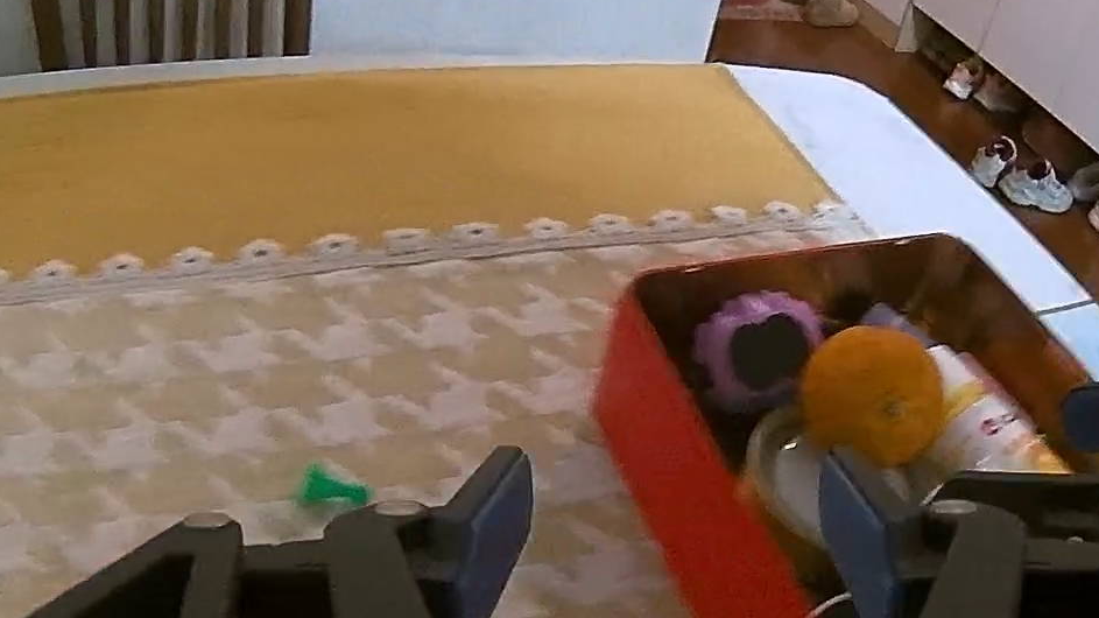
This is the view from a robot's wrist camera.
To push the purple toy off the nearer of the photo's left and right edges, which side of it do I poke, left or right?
left
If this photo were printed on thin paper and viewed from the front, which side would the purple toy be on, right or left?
right
